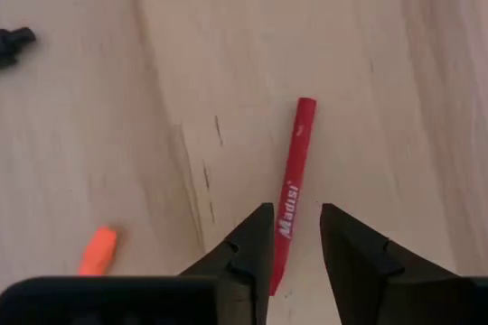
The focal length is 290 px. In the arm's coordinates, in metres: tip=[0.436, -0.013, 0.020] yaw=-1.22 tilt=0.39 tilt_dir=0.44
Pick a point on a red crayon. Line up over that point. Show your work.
Red crayon: pixel (307, 104)
Spot straight below the gripper: (298, 208)
Gap right in the image ~ 0.005 m
Gap up in the image ~ 0.045 m
Image right, in the arm's axes = (cos(yaw), sin(yaw)) = (cos(-1.22), sin(-1.22)) = (0.344, -0.939)
Image up, in the arm's axes = (-sin(yaw), cos(yaw)) = (0.939, 0.344)
Move = gap right * image right + gap up * image up = 0.005 * (0.344, -0.939) + 0.045 * (0.939, 0.344) = (0.044, 0.011) m
New position = tip + move = (0.436, -0.013) + (0.044, 0.011) = (0.480, -0.002) m
Length of the move = sqrt(0.044**2 + 0.011**2) = 0.045 m
Lined up before moving (within 0.02 m)? 0.045 >= 0.02, so no
